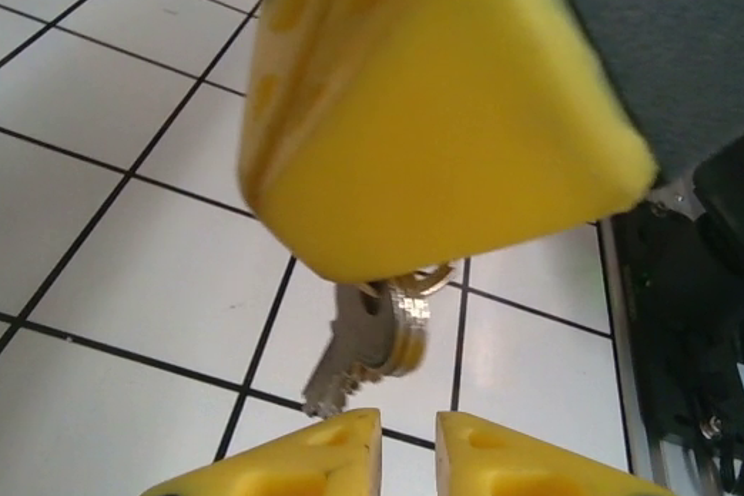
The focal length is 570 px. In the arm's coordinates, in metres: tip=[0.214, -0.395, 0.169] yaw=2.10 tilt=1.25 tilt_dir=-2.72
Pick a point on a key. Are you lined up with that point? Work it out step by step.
Key: at (364, 352)
Going straight down, the gripper lands at: (409, 438)
Gap right in the picture ≈ -0.014 m
Gap up in the picture ≈ 0.000 m
Picture right, in the arm's axes = (cos(yaw), sin(yaw)) = (cos(2.10), sin(2.10)) = (-0.505, 0.863)
Picture up, in the arm's axes = (-sin(yaw), cos(yaw)) = (-0.863, -0.505)
Move = gap right · picture right + gap up · picture up = -0.014 · (-0.505, 0.863) + 0.000 · (-0.863, -0.505) = (0.007, -0.012) m
New position = tip + move = (0.214, -0.395) + (0.007, -0.012) = (0.221, -0.407) m
Length of the move = √(0.007² + (-0.012)²) = 0.014 m
Lined up (within 0.02 m)? 0.014 < 0.02, so yes
